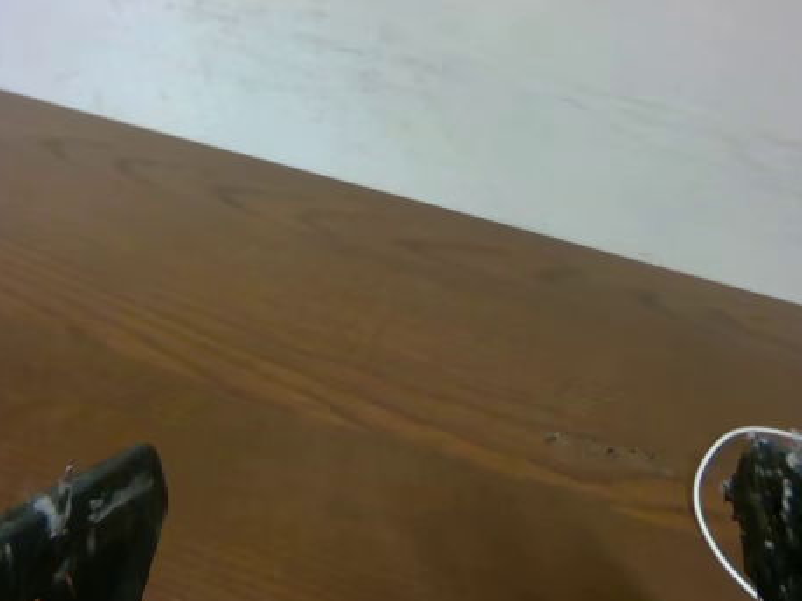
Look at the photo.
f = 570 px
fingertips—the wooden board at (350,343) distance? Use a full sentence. The gap from the gripper tips to the wooden board at (350,343) is around 0.304m.
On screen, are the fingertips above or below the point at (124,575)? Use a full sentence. The fingertips appear above the point at (124,575) in the picture.
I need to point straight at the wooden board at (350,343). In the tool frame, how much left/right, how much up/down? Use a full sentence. The alignment correction needed for the wooden board at (350,343) in the gripper's own frame is 0.062m left and 0.122m down.
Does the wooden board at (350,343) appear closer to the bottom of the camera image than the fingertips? No.
